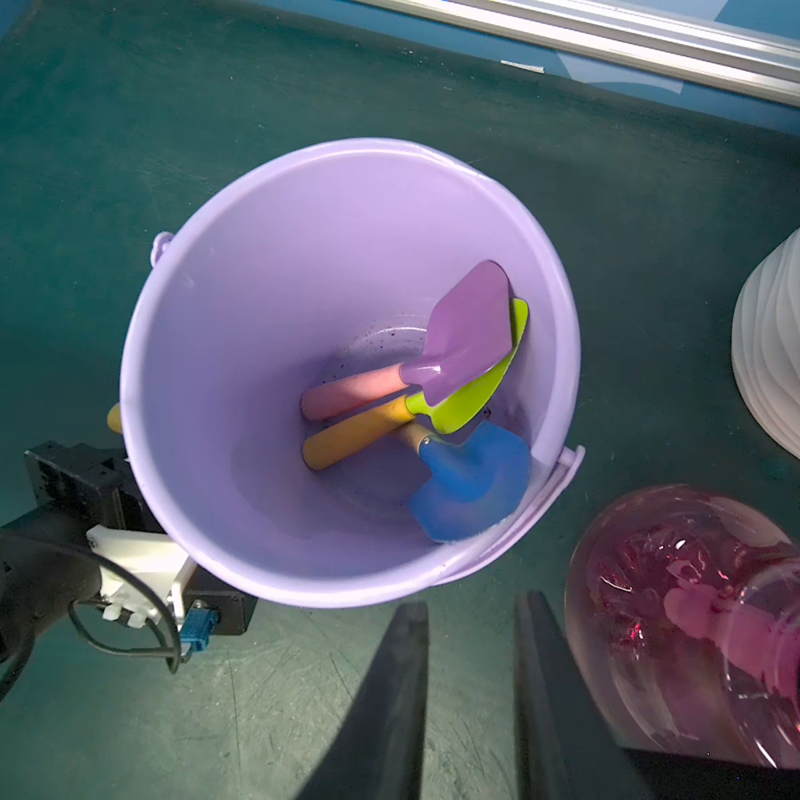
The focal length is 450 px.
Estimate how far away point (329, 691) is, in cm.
32.1
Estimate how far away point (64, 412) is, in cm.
38.8
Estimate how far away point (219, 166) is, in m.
0.459
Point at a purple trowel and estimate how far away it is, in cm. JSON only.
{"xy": [469, 326], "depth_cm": 26.4}
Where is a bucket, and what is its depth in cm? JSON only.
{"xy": [295, 287], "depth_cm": 29.4}
